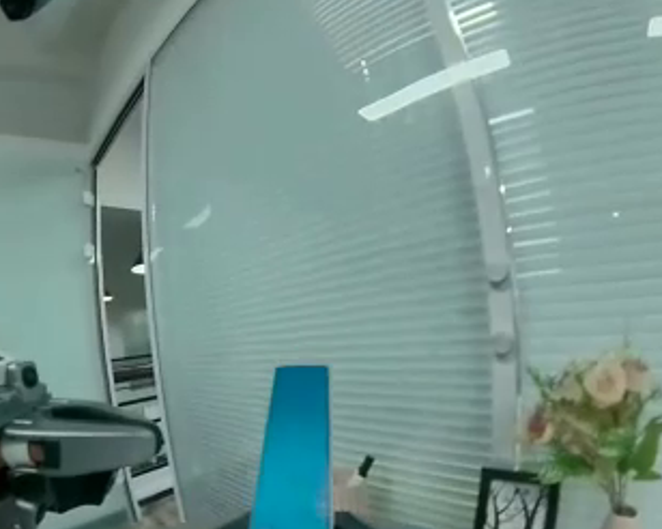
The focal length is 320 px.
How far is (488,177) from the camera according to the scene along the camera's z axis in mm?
452

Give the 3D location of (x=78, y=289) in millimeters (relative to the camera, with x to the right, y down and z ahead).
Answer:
(-1415, 68, 1538)

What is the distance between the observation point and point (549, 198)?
409 mm

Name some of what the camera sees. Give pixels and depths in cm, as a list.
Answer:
- package (291, 519): 7.3 cm

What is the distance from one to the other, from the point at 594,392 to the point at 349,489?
1.308 ft

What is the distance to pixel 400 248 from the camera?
21.27 inches

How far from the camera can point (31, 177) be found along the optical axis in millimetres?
1482

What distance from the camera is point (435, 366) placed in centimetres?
48.4

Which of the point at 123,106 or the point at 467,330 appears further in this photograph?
the point at 123,106

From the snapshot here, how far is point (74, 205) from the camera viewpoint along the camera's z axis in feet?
5.316

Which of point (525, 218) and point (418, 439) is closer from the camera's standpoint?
point (525, 218)

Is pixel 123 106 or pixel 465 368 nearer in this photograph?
pixel 465 368

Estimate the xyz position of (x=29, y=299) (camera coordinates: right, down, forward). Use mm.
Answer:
(-1622, 93, 1347)

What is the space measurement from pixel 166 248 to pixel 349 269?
2.308 ft

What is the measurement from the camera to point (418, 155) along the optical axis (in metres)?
0.535

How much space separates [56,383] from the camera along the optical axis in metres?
1.331

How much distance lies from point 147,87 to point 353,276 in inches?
49.27

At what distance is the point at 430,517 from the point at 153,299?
1060mm
